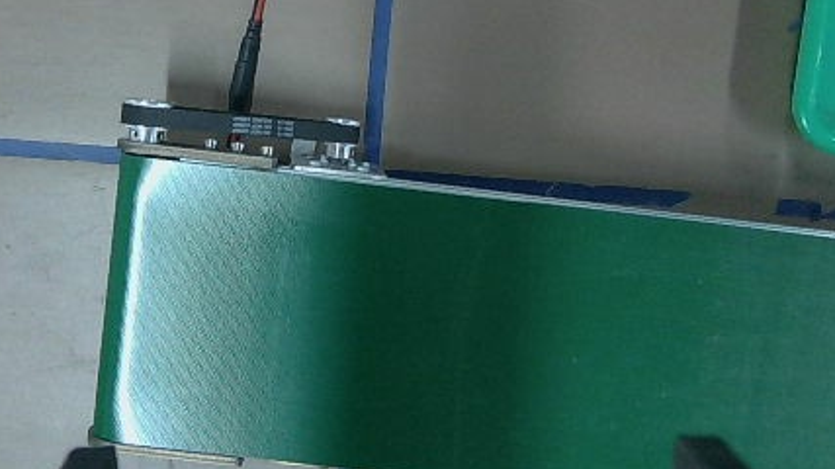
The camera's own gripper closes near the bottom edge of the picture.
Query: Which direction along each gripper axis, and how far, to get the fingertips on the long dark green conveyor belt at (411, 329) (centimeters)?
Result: Right: 3.2 centimetres, down: 7.4 centimetres, forward: 29.2 centimetres.
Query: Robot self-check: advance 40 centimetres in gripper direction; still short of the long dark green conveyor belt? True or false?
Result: False.
